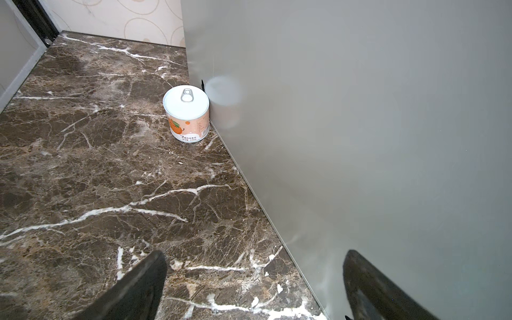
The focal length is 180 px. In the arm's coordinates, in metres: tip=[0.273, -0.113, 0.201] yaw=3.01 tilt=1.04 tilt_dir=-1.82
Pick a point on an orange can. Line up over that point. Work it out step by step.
Orange can: pixel (186, 113)
Where the gripper would land: (224, 274)
Offset right in the image ≈ -0.085 m
Offset up in the image ≈ 0.215 m
Image right, in the arm's axes = (cos(yaw), sin(yaw)) = (cos(3.01), sin(3.01)) = (-0.991, 0.131)
Image up, in the arm's axes = (-sin(yaw), cos(yaw)) = (-0.131, -0.991)
Move = offset right × image right + offset up × image up = -0.085 × (-0.991, 0.131) + 0.215 × (-0.131, -0.991) = (0.056, -0.224) m
New position = tip + move = (0.273, -0.113) + (0.056, -0.224) = (0.329, -0.337) m
Distance to move = √(0.056² + (-0.224)²) = 0.231 m
Already lined up (within 0.02 m)? 0.231 ≥ 0.02, so no
